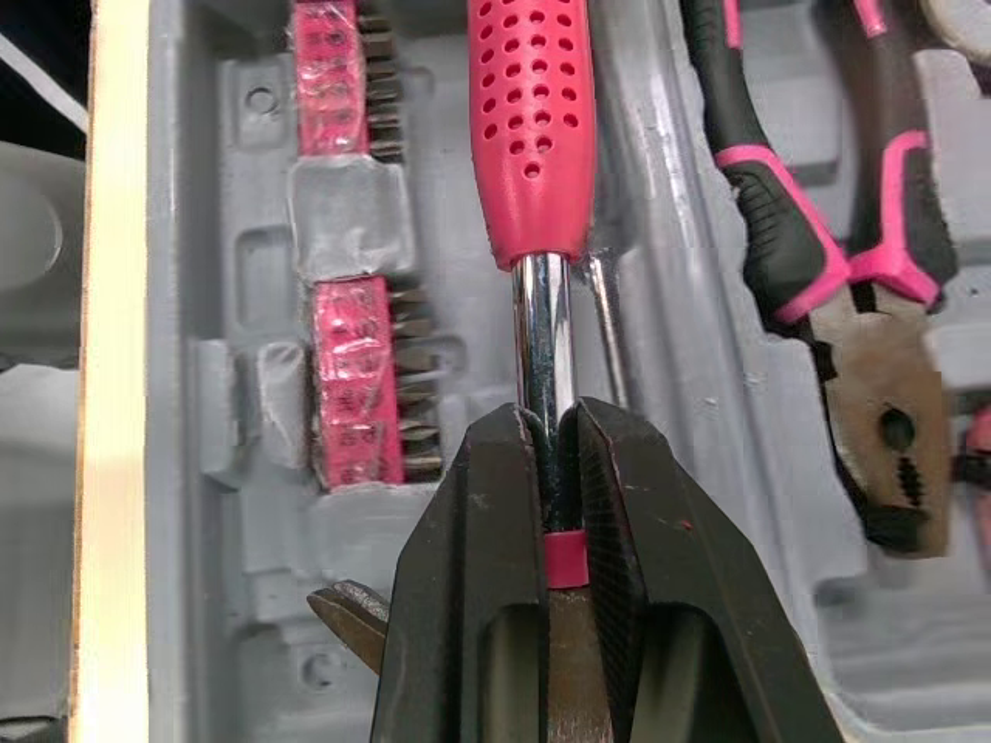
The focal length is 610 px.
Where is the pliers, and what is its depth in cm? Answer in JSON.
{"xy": [858, 301], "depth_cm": 13.8}
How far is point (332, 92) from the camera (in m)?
0.147
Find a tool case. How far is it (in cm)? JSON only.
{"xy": [250, 534], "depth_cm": 13.1}
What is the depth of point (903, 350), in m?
0.133
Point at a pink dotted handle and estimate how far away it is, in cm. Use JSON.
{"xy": [531, 53], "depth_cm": 10.6}
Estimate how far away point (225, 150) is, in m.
0.155
